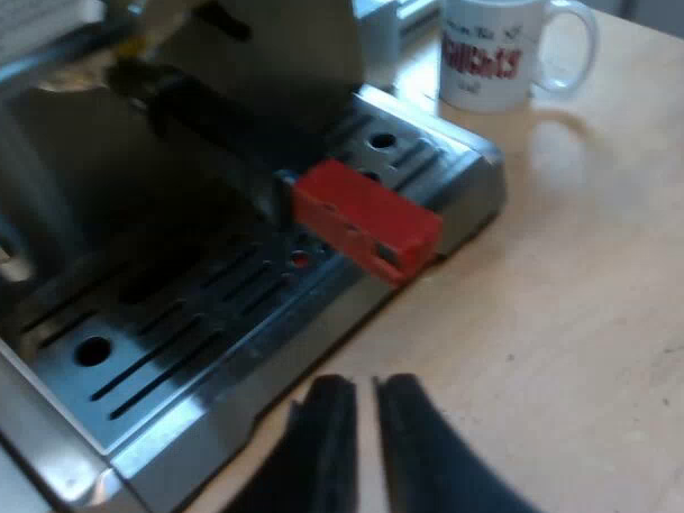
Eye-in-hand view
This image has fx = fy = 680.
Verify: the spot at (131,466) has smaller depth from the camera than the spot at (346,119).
yep
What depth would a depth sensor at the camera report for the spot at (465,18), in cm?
approximately 52.0 centimetres
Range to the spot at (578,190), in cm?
approximately 49.2 centimetres
